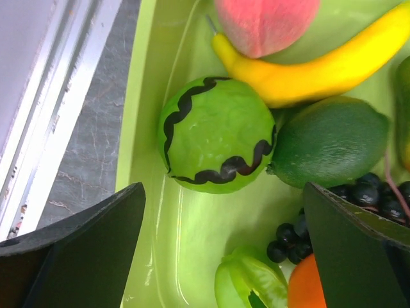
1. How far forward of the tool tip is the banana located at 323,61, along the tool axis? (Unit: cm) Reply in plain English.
Only counting the approach direction, the banana located at 323,61 is forward of the fingertip plane by 9.9cm.
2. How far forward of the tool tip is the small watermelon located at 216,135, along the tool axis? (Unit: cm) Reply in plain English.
Only counting the approach direction, the small watermelon located at 216,135 is forward of the fingertip plane by 3.0cm.
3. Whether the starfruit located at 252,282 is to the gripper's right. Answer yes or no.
yes
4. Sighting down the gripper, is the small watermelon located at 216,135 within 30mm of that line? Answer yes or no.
yes
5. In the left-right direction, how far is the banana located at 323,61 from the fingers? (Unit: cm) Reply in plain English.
With respect to the gripper tips, the lateral displacement of the banana located at 323,61 is 7.2cm to the right.
